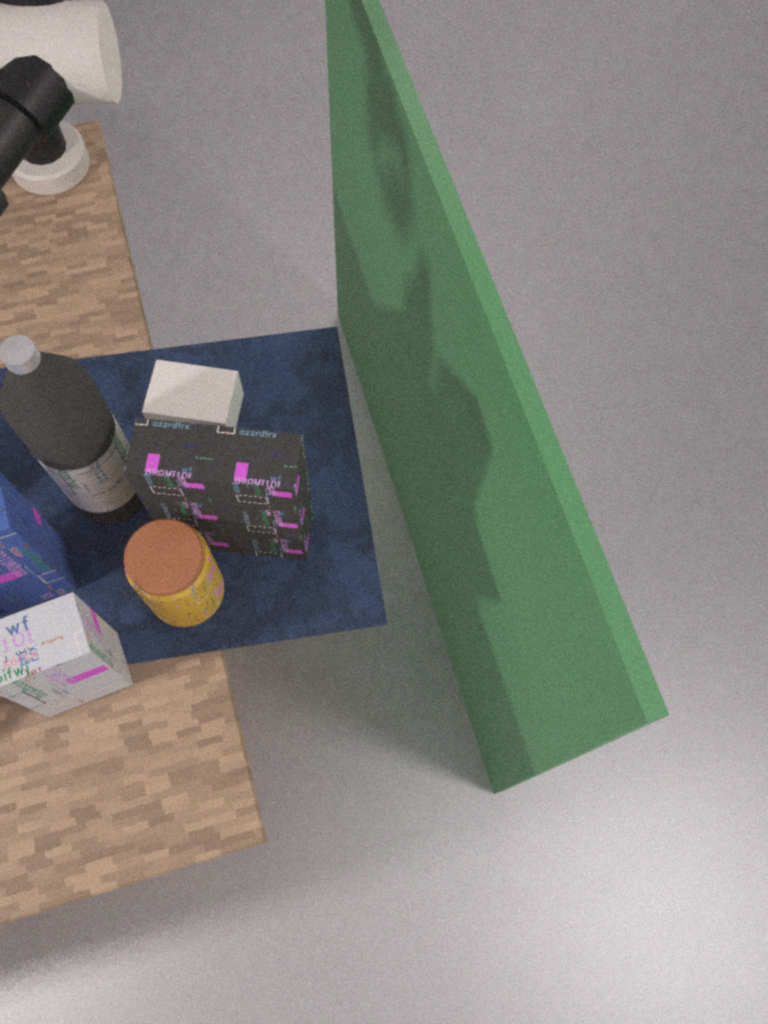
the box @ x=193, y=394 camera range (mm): 1029
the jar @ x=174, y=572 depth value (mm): 874
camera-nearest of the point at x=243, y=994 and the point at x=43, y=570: point at x=43, y=570
